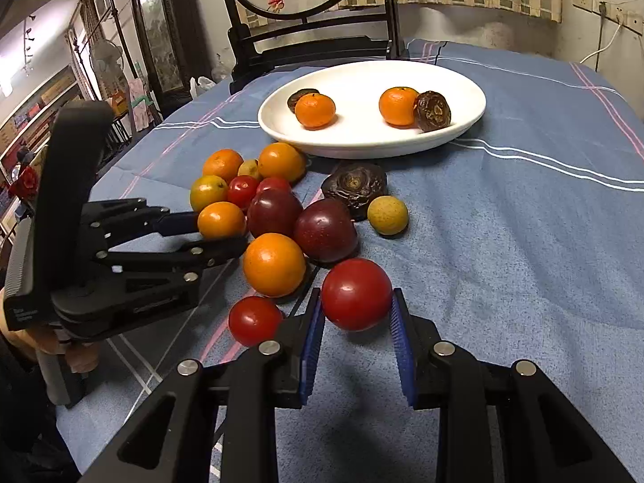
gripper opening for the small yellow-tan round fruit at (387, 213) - 3 centimetres.
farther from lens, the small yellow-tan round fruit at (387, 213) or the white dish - The white dish.
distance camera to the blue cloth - 15 centimetres.
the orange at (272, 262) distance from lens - 14 centimetres.
